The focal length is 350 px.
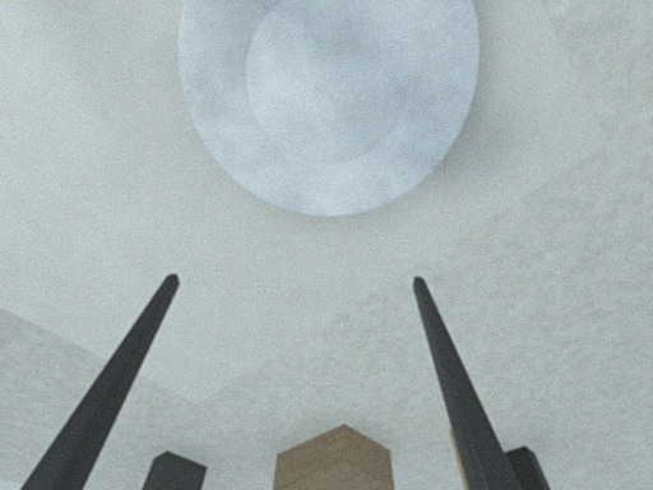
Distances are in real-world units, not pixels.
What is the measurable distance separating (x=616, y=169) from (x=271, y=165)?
4.976 ft

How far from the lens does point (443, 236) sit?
43.3 cm

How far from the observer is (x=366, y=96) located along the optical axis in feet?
1.098

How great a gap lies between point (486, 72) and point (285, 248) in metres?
0.290

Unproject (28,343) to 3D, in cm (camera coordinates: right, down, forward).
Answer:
(-171.3, 56.8, 199.3)

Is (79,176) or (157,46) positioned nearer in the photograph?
(157,46)

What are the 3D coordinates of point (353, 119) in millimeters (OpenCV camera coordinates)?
(27, -126, 347)

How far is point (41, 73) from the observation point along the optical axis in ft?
1.087

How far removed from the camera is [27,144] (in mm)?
373

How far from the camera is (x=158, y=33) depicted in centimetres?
31.1

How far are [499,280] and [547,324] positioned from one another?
459 millimetres

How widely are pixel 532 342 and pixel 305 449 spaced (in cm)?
174.0

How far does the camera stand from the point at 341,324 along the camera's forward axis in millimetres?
1854

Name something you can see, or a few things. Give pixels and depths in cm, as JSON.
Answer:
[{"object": "plate", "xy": [328, 93], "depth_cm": 33.4}]

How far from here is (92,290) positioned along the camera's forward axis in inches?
19.55

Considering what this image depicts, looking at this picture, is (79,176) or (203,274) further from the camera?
(203,274)

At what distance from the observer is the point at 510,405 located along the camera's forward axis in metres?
2.278

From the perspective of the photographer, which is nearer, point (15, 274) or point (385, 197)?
point (385, 197)
